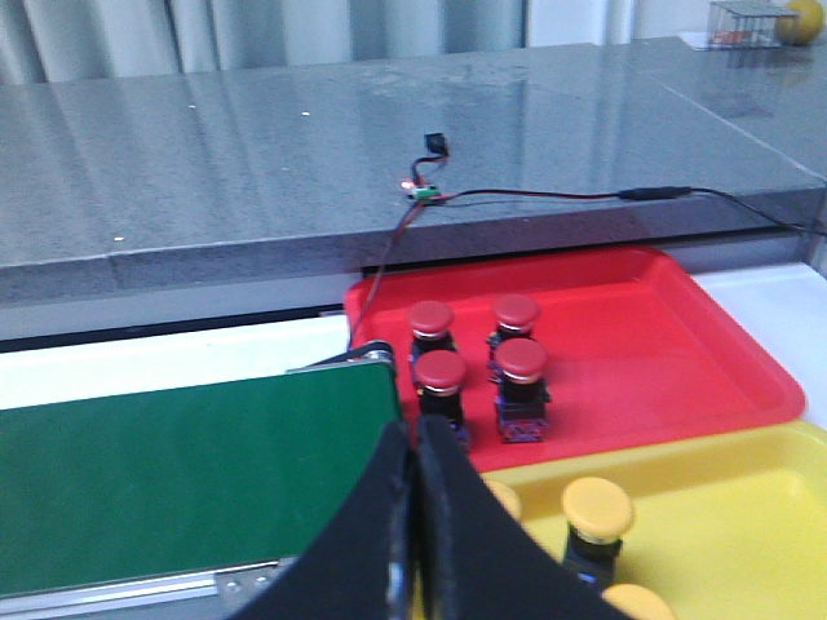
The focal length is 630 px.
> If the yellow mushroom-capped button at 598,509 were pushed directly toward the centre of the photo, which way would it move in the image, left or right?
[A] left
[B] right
A
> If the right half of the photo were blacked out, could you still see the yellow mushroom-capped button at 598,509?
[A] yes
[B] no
B
